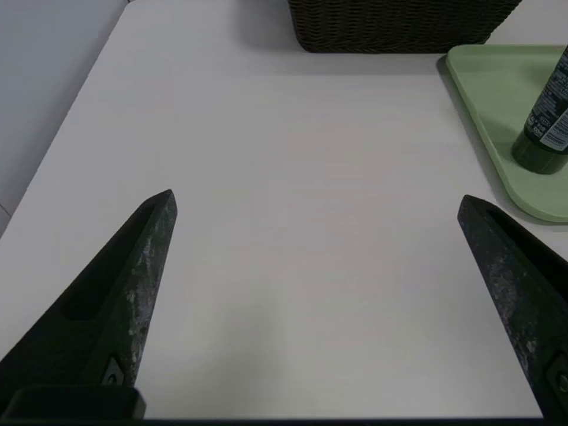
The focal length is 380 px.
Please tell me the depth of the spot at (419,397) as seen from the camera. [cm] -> 23.0 centimeters or so.
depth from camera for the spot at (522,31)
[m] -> That's 0.509 meters.
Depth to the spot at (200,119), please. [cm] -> The camera is 39.4 centimeters from the spot at (200,119).
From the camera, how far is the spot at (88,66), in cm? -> About 46.8 centimeters.
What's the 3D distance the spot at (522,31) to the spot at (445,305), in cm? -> Around 44.6 centimeters, point to point.
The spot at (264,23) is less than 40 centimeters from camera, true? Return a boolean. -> False
